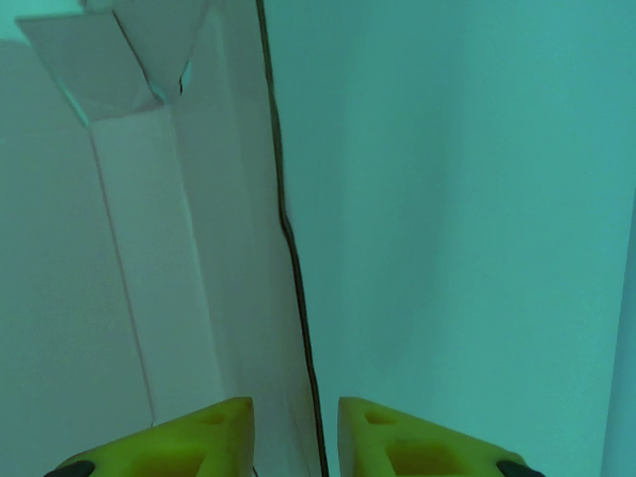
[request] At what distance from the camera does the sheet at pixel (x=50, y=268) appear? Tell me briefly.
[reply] Close to 17.8 cm.
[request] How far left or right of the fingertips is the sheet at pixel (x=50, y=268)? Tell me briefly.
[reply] Close to 10.7 cm left.
